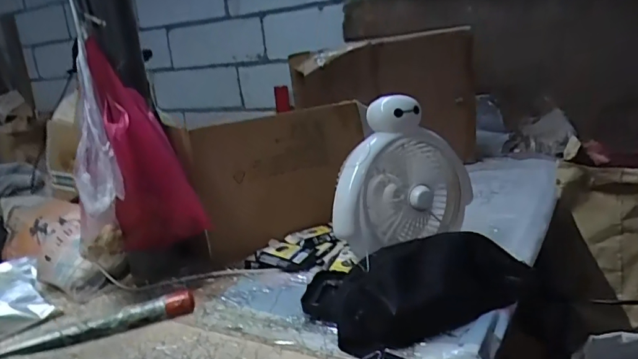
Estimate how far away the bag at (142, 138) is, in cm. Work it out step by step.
Endpoints: (92, 37), (159, 247)
Real size ≈ 35.7 cm
Size in pixels = √((159 - 92)² + (247 - 37)²) = 220 px
Focal length ≈ 480 px
Distance from the camera = focal length × real size / size in pixels = 480 × 35.7 / 220 = 77.9 cm
